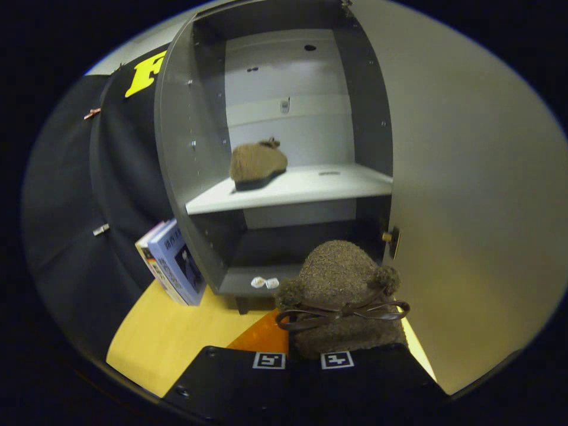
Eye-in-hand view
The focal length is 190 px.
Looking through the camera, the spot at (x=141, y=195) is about 66.6 centimetres away.
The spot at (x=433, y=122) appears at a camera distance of 13.8 centimetres.
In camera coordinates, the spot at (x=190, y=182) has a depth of 30.3 centimetres.
